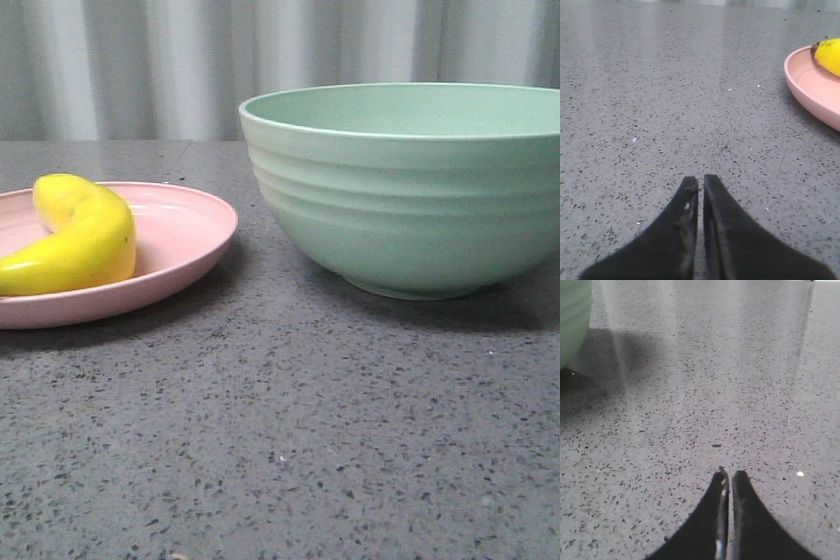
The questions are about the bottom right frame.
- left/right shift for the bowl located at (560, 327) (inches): left by 4.4
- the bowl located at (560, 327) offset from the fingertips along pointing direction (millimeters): 103
